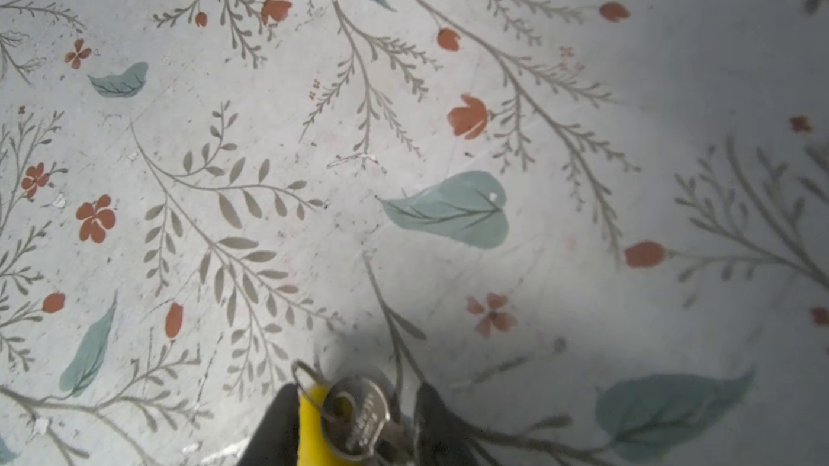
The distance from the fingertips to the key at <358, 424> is 0.3 inches.
